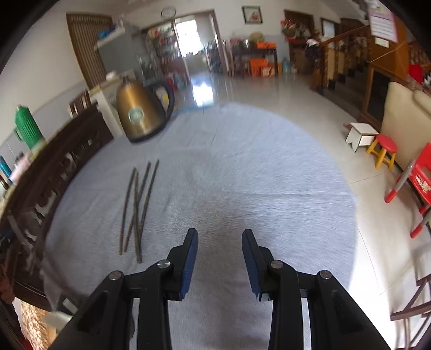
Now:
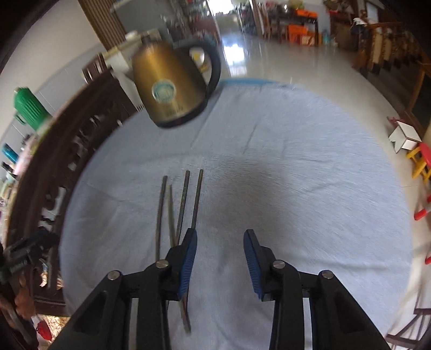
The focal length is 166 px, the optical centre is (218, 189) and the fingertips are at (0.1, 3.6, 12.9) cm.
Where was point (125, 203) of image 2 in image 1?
[103, 190]
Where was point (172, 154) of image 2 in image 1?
[140, 156]
